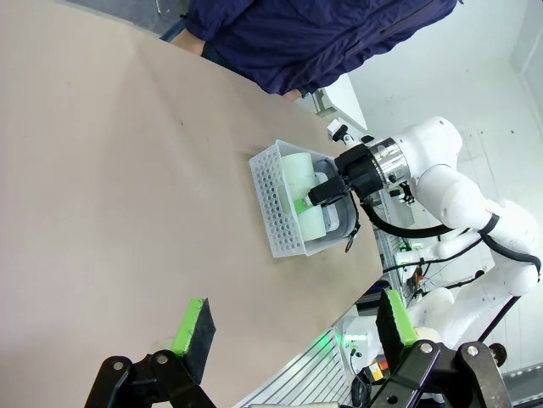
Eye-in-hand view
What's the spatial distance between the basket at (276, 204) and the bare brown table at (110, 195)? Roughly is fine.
30cm
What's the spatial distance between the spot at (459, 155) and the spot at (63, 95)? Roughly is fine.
338cm
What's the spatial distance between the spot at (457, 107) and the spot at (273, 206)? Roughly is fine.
315cm
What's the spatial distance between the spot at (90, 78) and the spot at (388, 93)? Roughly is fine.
342cm
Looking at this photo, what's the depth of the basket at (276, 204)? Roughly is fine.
55cm
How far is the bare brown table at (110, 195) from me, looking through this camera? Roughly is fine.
33cm
